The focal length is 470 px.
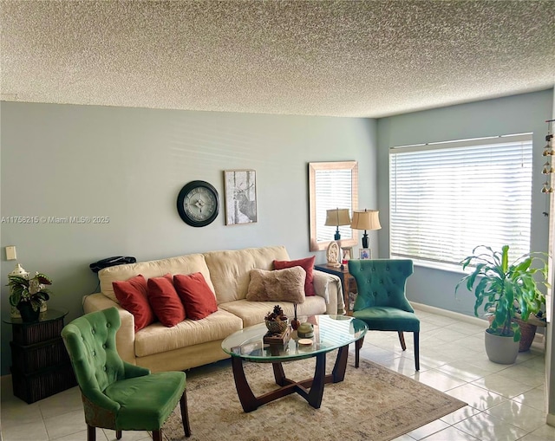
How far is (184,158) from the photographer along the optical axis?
4.90 meters

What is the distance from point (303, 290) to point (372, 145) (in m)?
2.59

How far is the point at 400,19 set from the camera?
91.3 inches

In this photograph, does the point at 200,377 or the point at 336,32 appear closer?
the point at 336,32

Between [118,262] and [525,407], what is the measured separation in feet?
11.8

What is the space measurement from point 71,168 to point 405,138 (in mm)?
3930

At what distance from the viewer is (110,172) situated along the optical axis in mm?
4484

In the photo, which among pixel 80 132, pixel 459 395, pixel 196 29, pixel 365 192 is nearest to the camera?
pixel 196 29

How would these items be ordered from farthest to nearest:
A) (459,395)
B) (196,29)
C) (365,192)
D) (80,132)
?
(365,192), (80,132), (459,395), (196,29)

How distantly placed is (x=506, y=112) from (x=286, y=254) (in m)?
2.74

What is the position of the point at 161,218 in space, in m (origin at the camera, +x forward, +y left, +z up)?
(4.78, 1.18, 0.02)

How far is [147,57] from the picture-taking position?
2.85 m

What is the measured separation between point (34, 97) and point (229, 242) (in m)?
2.37

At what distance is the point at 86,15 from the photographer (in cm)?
212

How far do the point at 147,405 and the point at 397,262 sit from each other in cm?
277

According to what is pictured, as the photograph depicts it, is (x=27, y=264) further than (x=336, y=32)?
Yes

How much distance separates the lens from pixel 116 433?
317 cm

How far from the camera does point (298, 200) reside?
225 inches

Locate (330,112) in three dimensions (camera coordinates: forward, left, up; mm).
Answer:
(5504, -627, 1273)

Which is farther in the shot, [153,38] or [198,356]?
[198,356]

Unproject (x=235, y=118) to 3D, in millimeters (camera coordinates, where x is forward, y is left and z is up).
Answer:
(5184, 465, 1132)

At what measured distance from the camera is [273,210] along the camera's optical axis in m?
5.53

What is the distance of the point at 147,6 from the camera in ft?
6.72
